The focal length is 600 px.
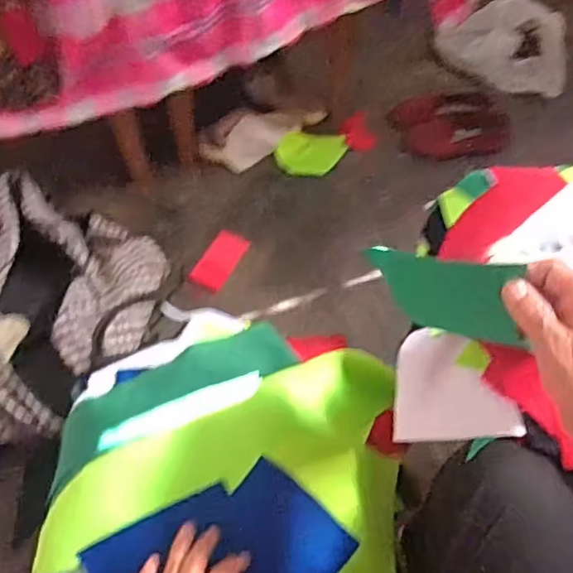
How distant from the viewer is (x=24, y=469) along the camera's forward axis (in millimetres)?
891

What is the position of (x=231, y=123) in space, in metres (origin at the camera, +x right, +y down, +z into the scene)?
(-0.118, -0.348, 1.290)

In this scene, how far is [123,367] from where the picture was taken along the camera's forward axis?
668mm

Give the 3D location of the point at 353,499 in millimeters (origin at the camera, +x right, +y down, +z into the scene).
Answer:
(67, 213, 602)

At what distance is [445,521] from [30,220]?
2.762 ft

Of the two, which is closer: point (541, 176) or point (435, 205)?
point (541, 176)

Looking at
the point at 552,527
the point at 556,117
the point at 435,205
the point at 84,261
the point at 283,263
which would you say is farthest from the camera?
the point at 556,117

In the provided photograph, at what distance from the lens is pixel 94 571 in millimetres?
569

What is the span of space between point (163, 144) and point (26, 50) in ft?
1.214

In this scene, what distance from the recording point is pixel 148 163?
4.036 ft

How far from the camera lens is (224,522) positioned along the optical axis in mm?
574

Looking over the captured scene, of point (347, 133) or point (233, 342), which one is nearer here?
point (233, 342)

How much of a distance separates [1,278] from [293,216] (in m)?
0.572

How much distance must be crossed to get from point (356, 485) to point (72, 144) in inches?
33.95

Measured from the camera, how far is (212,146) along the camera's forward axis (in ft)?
4.213

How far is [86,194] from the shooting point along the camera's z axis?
1197 millimetres

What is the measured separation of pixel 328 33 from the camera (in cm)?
131.6

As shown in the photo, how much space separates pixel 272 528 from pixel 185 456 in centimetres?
10.9

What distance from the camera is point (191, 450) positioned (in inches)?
23.75

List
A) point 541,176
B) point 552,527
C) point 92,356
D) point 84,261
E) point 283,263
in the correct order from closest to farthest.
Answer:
point 552,527, point 541,176, point 92,356, point 84,261, point 283,263

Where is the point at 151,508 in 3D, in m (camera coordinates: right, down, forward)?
(-0.132, 0.216, 0.587)

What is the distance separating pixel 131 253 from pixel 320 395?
57.5 cm

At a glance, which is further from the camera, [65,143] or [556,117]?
[556,117]
